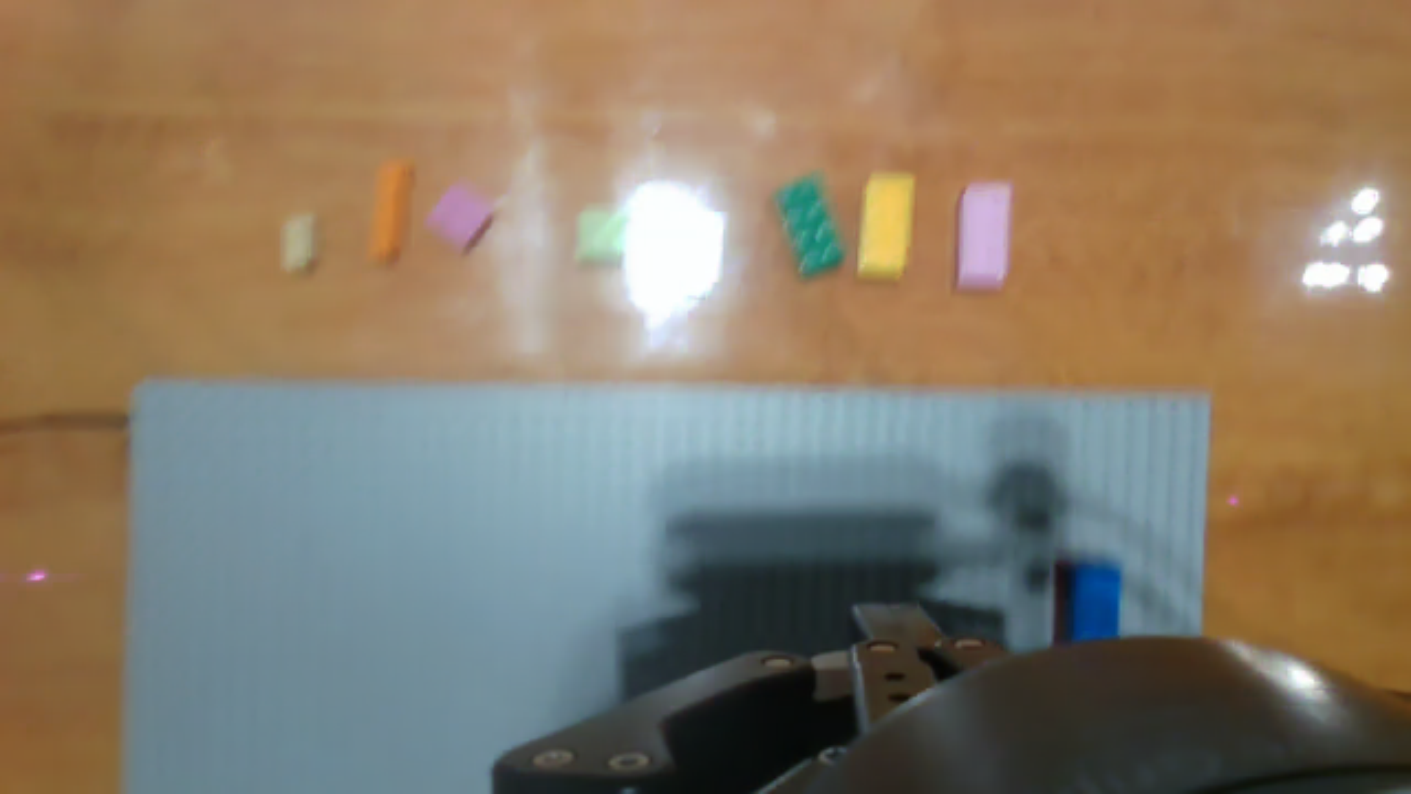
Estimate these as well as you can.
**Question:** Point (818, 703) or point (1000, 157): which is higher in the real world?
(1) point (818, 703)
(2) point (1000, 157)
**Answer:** 1

